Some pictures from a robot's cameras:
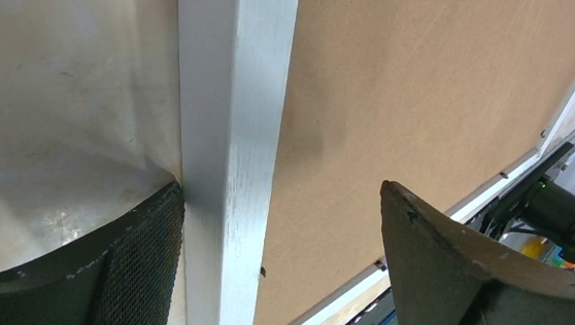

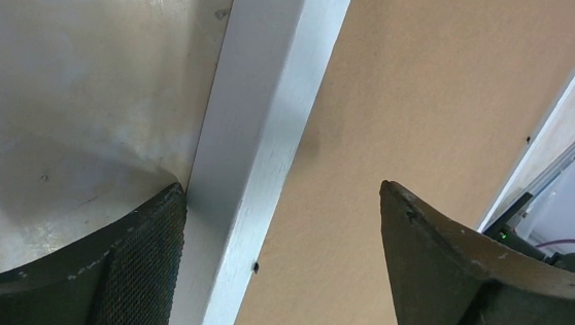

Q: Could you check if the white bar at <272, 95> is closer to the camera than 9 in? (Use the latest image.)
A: Yes
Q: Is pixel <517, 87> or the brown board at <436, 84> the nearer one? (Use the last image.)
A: The brown board at <436, 84>
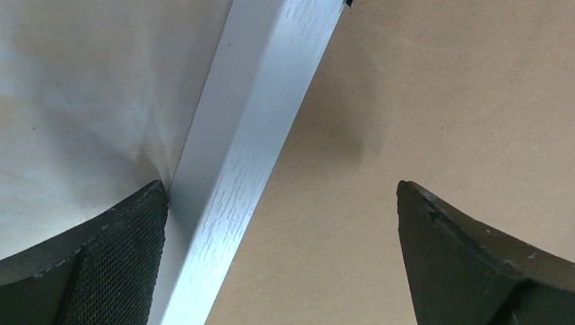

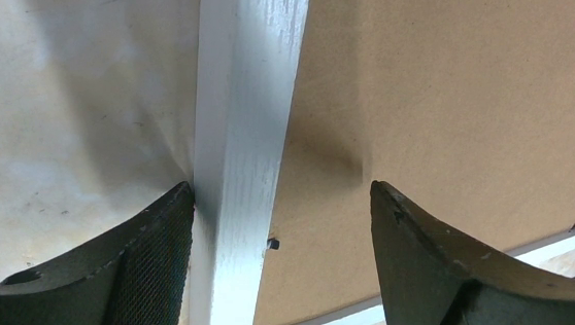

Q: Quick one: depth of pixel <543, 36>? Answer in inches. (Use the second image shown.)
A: 11.2 in
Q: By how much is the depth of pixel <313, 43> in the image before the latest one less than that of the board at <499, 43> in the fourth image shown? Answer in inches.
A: 1.4 in
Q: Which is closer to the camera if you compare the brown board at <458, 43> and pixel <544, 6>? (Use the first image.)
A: The brown board at <458, 43>
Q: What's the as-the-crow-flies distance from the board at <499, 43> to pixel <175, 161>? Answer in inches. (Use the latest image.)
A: 4.6 in
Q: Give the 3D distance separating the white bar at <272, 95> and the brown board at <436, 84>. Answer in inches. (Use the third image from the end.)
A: 4.6 in
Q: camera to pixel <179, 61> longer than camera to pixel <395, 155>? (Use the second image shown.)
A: No
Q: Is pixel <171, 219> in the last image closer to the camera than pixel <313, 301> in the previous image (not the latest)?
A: Yes
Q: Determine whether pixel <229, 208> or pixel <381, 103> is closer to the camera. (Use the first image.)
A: Pixel <229, 208>
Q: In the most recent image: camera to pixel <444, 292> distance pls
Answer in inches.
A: 3.3 in
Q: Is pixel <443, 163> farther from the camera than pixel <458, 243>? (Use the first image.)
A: Yes
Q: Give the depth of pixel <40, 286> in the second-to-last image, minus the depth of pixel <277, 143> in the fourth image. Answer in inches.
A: -2.2 in
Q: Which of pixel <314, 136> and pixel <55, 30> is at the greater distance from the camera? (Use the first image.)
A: Pixel <314, 136>
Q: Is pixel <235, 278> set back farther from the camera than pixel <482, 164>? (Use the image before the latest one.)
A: No
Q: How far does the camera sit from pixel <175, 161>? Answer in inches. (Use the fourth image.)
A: 5.6 in
